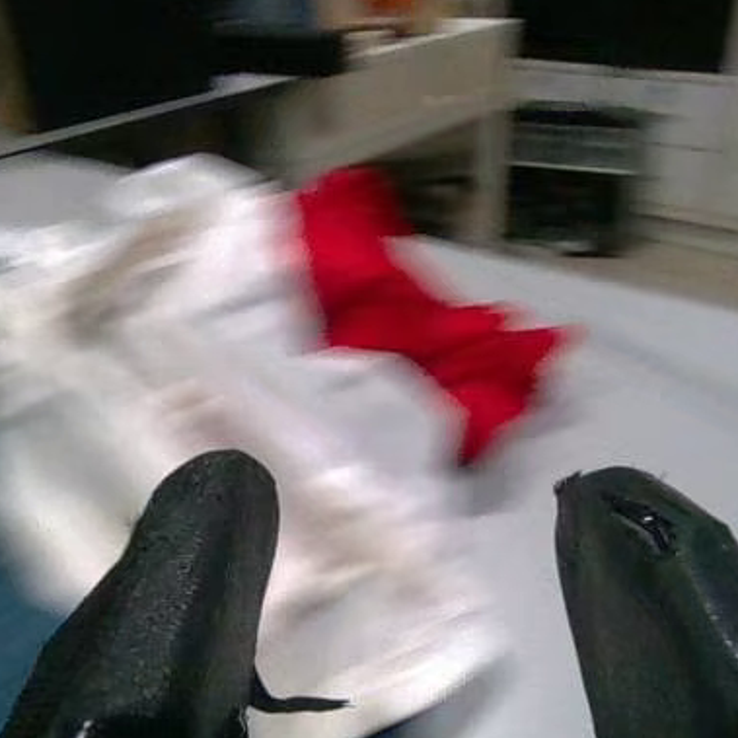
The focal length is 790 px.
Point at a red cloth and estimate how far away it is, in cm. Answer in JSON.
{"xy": [409, 312], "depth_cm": 31.1}
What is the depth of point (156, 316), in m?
0.262
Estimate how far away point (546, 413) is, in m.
0.340
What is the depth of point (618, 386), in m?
0.359
